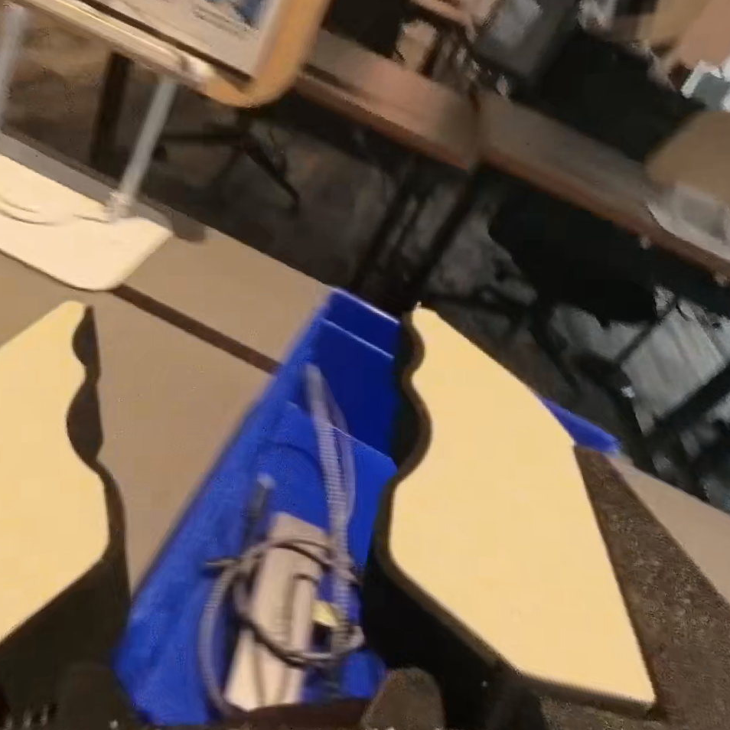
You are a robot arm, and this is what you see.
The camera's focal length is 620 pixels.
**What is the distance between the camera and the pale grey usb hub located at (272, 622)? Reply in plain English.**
The pale grey usb hub located at (272, 622) has a depth from the camera of 0.32 m.

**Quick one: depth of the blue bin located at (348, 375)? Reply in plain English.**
The blue bin located at (348, 375) appears at a camera distance of 0.45 m.

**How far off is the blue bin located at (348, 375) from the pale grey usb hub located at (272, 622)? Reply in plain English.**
Measured point to point, the pale grey usb hub located at (272, 622) and the blue bin located at (348, 375) are 0.19 m apart.

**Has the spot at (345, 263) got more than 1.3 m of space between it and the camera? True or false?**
true

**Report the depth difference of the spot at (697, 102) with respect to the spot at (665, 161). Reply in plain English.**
The distance from the camera to the spot at (697, 102) minus the distance to the spot at (665, 161) comes out to 0.46 m.

